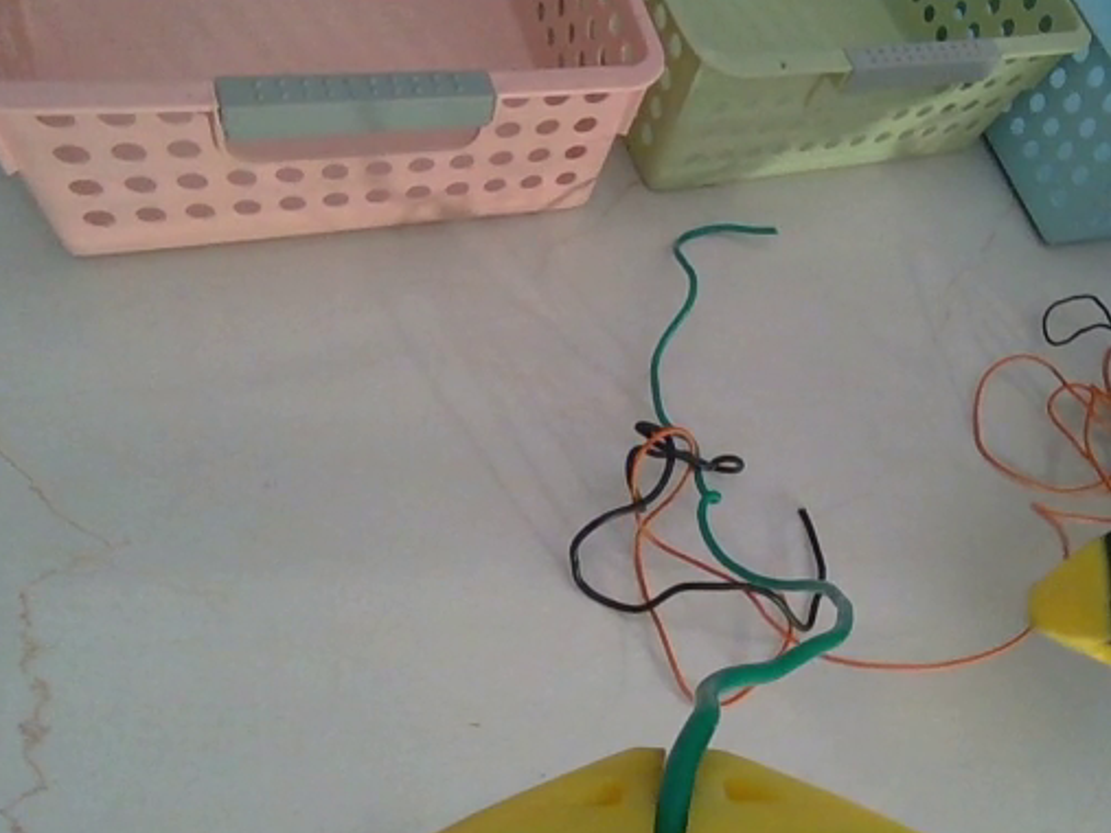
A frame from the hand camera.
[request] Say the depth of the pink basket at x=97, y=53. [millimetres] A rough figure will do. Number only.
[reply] 321
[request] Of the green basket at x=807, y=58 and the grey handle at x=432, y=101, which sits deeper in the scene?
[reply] green basket
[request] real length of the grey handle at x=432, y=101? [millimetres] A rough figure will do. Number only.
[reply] 78
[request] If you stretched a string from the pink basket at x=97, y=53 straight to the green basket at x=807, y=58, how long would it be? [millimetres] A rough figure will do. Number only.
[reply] 267
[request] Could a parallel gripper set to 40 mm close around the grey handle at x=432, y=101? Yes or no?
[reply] Yes.
